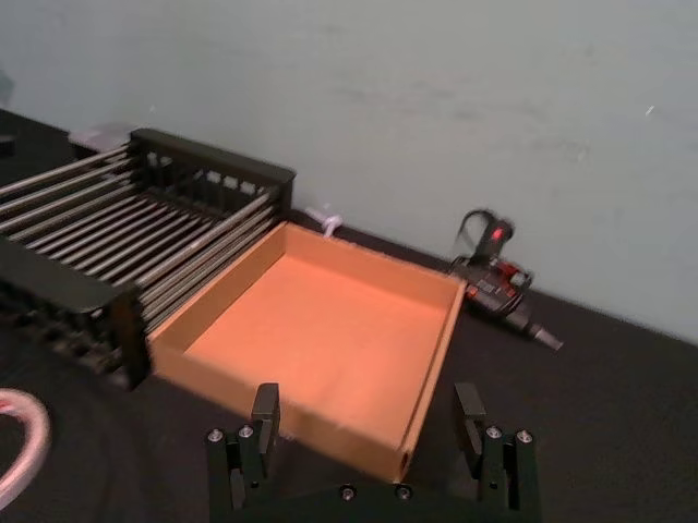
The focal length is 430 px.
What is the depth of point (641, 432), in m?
0.337
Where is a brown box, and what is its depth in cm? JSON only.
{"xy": [331, 318], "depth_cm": 40.2}
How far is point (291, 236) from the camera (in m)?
0.463
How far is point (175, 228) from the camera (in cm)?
48.4
